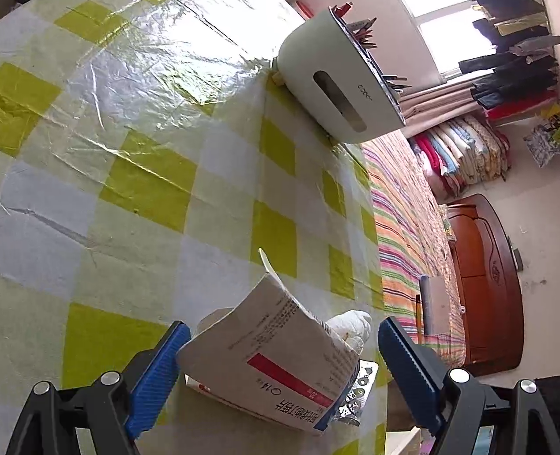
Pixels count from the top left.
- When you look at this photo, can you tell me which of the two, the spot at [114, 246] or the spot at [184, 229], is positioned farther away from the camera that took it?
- the spot at [184, 229]
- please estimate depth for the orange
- no orange visible
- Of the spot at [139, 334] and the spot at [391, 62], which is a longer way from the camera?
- the spot at [391, 62]
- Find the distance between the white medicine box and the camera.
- around 113 mm
